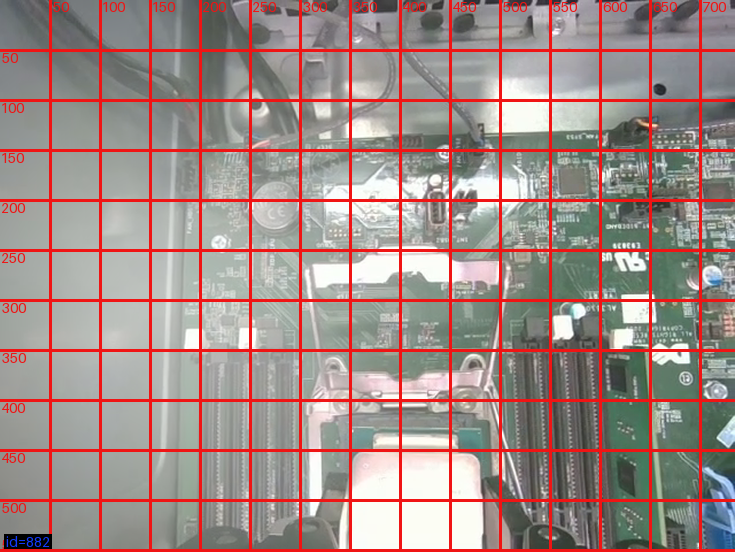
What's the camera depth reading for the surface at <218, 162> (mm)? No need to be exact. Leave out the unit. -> 195
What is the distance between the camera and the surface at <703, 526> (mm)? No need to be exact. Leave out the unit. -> 170
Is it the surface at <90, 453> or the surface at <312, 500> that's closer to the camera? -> surface at <90, 453>
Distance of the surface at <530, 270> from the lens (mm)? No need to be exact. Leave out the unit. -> 184
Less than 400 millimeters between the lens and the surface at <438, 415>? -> yep
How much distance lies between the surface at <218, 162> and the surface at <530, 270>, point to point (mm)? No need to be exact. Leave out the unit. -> 139
